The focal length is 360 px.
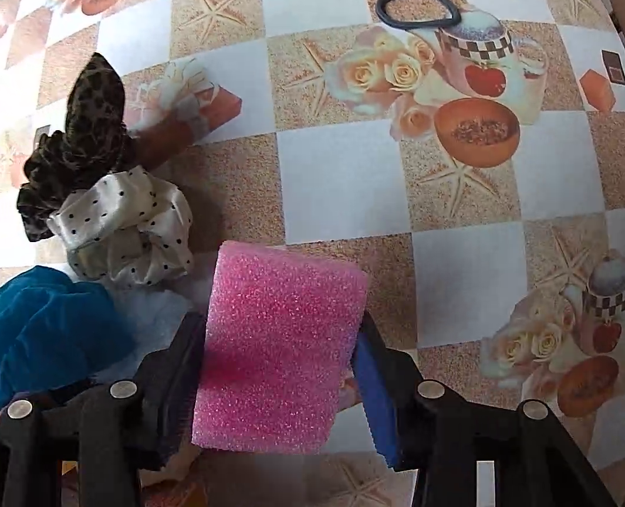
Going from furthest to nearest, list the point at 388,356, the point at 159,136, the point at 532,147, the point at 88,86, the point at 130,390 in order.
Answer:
the point at 159,136
the point at 532,147
the point at 88,86
the point at 388,356
the point at 130,390

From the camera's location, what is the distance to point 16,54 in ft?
0.70

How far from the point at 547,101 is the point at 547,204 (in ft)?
0.21

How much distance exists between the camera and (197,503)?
169 millimetres

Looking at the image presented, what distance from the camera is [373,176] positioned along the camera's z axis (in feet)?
0.61

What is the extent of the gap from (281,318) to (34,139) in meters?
0.26

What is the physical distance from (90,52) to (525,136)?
304 mm

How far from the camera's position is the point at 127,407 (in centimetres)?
6.5

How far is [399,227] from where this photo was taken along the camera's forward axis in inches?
7.27

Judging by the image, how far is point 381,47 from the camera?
0.18m

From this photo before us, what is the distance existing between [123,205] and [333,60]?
0.459 ft

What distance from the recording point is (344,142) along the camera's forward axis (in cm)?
18.7

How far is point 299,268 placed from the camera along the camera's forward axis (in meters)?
0.11

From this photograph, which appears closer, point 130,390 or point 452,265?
point 130,390

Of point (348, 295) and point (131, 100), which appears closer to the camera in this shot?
point (348, 295)

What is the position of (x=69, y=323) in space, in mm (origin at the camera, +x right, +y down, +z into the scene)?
(-100, 31, 125)

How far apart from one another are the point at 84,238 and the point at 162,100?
0.336 feet

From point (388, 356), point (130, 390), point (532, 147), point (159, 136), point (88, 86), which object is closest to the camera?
point (130, 390)

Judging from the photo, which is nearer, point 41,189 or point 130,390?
point 130,390

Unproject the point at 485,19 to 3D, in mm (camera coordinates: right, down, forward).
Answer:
(113, -142, 173)

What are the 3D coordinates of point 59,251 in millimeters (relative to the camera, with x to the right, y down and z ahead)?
(-177, 1, 210)

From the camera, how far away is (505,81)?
0.572 feet
